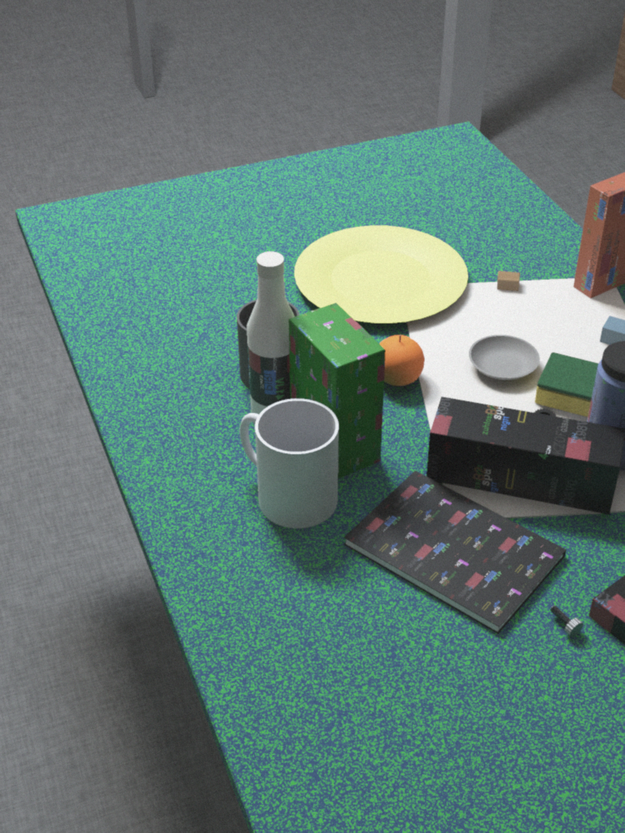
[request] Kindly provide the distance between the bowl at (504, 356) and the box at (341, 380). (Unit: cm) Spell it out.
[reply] thirty-four centimetres
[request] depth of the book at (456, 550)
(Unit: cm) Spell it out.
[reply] one hundred twenty-seven centimetres
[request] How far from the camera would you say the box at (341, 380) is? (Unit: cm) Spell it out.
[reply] one hundred twenty-eight centimetres
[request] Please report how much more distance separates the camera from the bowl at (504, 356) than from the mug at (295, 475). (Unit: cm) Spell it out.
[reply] twenty-eight centimetres
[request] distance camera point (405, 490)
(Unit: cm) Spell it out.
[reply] one hundred thirty-four centimetres
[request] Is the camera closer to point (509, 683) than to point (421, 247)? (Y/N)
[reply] Y
